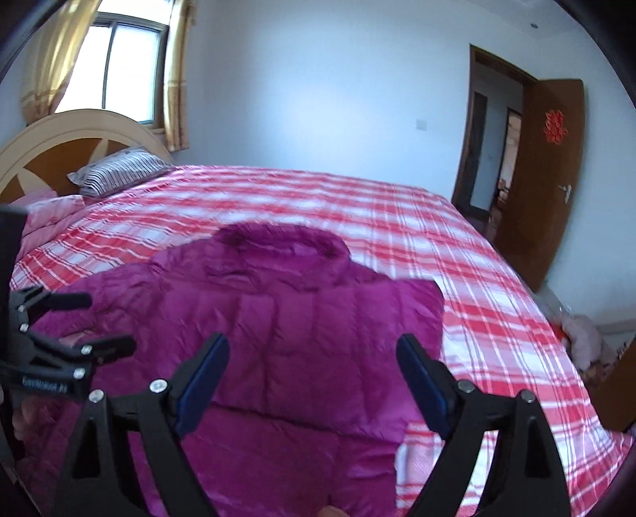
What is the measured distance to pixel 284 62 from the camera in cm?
157.5

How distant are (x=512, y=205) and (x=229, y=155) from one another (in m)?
2.906

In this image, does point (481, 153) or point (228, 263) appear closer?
point (228, 263)

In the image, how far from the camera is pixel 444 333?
0.976ft

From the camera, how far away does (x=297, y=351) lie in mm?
248

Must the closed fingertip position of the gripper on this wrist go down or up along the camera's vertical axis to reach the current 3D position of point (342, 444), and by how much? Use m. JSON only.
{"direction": "down", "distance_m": 0.112}

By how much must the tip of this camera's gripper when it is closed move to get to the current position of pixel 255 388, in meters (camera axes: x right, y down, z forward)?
(-0.054, 0.075, 0.080)

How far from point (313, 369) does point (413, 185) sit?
7.233ft

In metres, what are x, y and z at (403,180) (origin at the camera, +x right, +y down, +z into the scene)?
(0.843, -0.827, 1.999)

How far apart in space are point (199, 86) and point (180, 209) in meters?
2.034

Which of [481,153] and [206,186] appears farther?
[481,153]

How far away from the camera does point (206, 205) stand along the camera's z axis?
67.8 centimetres

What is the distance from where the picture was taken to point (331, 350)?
0.249m

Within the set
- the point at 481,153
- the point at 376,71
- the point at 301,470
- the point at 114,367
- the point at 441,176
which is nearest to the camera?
the point at 301,470

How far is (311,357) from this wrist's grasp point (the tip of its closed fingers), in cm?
12.4

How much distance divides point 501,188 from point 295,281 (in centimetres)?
431.2

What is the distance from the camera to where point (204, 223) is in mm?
562

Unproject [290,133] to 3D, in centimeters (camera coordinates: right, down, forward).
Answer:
(-17.8, -122.4, 192.3)

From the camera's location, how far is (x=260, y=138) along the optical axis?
1.962 metres

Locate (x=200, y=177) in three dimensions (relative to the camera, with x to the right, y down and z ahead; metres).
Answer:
(-0.551, -0.472, 1.071)

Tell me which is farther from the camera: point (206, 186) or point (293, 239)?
point (206, 186)

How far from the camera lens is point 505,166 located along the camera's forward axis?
2.699m

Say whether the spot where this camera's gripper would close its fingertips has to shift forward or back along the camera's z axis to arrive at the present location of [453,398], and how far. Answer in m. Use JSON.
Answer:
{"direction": "back", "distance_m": 0.063}

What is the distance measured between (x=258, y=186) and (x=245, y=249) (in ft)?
1.802

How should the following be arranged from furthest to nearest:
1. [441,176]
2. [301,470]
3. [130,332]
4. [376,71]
[441,176] → [376,71] → [130,332] → [301,470]

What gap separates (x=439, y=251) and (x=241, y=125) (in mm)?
2125

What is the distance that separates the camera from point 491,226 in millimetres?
2966
